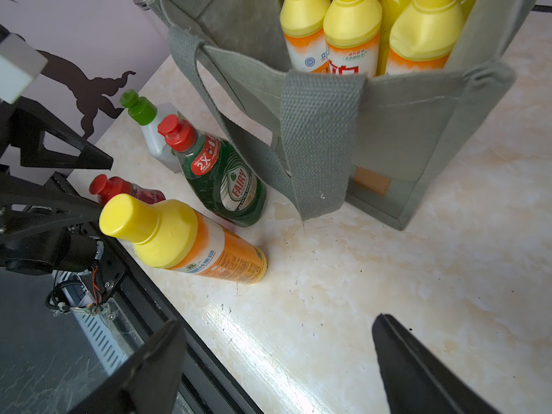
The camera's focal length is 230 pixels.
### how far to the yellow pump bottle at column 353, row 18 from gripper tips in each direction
right: 0.064 m, then up: 0.130 m, then forward: 0.188 m

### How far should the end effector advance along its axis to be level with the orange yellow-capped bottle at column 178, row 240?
approximately 0.085 m

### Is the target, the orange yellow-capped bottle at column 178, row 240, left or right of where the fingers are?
left

